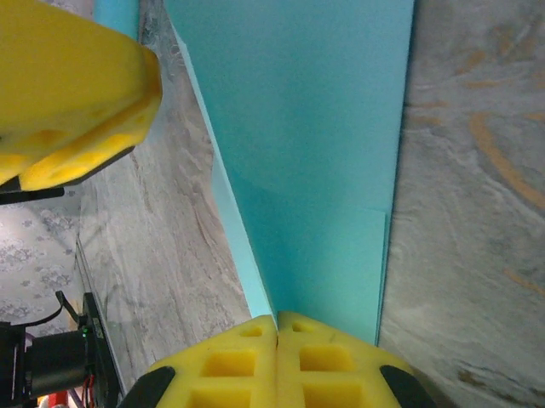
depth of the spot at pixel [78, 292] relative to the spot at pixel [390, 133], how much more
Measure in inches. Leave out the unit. 19.9
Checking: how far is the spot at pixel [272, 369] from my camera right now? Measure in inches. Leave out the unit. 2.5
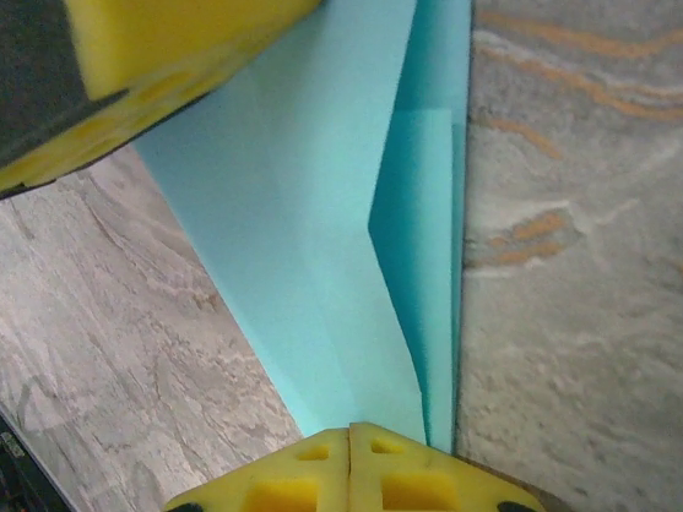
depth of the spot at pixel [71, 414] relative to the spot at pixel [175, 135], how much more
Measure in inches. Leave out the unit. 5.2
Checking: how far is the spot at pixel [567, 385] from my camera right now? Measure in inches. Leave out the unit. 2.5
